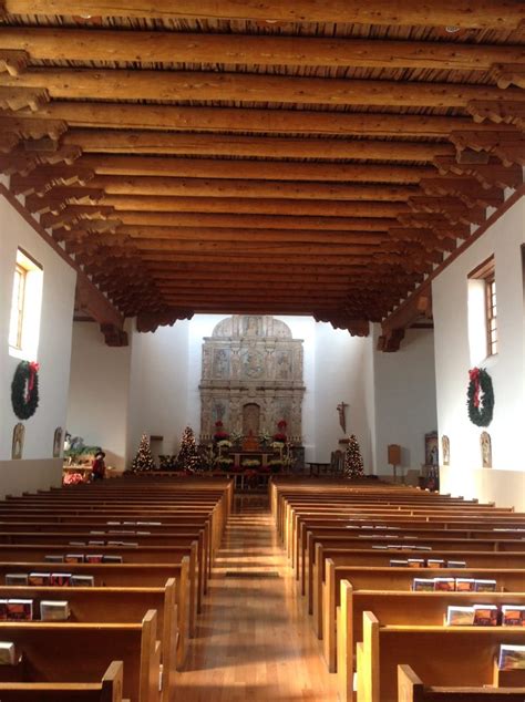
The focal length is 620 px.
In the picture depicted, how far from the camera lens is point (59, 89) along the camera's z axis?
6406 millimetres

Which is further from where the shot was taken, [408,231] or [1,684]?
[408,231]

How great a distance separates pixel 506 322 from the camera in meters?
8.43

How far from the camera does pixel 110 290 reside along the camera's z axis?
1409cm

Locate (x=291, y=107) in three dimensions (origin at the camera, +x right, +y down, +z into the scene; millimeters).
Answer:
(339, -2806, 7102)

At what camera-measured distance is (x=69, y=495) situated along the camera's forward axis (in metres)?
8.84

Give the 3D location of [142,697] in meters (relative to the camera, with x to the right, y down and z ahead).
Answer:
(-0.45, 1.29, 2.29)

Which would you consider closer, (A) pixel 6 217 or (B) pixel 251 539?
(A) pixel 6 217

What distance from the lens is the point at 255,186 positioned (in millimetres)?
9016

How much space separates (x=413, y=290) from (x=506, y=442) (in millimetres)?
5918

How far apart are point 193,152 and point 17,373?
395 cm

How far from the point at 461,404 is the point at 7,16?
8513mm

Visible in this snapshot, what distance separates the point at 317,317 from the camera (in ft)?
56.8

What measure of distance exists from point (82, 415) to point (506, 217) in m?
11.6

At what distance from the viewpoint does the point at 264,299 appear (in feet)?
52.2

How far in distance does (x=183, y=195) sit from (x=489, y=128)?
169 inches

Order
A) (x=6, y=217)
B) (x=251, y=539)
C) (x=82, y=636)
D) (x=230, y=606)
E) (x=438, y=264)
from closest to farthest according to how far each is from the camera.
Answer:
(x=82, y=636)
(x=230, y=606)
(x=6, y=217)
(x=251, y=539)
(x=438, y=264)

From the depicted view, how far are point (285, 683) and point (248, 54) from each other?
520cm

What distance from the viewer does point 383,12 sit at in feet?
17.0

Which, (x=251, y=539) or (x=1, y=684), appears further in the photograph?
(x=251, y=539)

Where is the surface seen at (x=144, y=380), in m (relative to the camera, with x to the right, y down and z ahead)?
(-3.57, 0.89, 18.64)

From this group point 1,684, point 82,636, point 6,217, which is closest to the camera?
point 1,684

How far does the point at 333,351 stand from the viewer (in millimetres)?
22484
